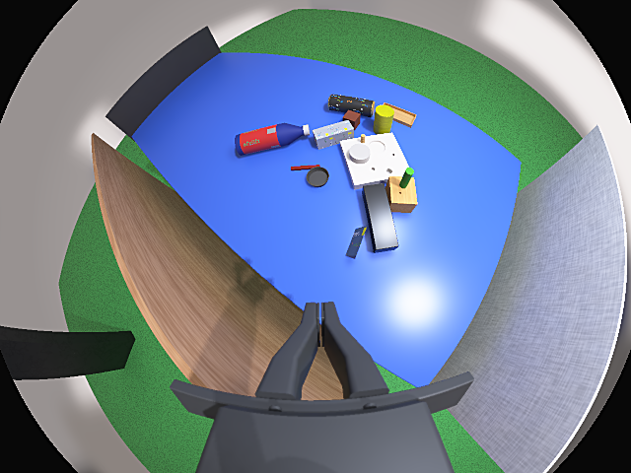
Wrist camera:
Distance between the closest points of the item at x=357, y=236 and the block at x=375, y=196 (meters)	0.010
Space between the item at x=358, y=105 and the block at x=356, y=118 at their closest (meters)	0.009
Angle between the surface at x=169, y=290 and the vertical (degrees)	0
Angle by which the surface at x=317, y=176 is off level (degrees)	2
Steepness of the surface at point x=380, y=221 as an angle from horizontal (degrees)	0
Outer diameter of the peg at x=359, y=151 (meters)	0.050
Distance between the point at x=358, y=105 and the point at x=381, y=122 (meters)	0.096
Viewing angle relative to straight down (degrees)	17
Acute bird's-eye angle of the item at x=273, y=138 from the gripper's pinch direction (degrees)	3
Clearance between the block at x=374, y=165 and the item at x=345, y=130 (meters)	0.010
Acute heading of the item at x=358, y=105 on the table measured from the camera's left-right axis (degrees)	20
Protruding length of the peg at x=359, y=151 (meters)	0.019
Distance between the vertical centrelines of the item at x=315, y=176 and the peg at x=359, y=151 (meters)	0.115
